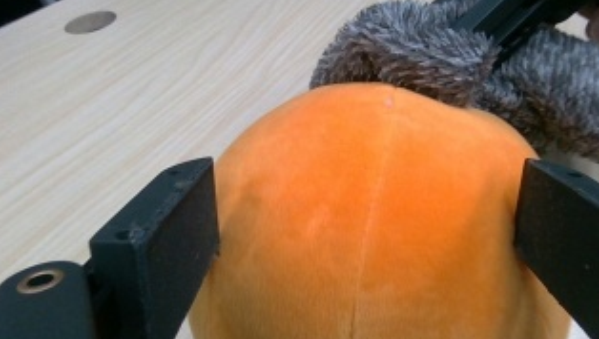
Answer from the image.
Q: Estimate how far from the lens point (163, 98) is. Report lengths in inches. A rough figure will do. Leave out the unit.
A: 12
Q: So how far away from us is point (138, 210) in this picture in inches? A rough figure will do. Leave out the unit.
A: 3
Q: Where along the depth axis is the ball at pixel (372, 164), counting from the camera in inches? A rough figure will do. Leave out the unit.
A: 4
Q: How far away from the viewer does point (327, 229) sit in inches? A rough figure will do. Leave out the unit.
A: 3
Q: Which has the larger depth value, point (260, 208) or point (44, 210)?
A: point (44, 210)
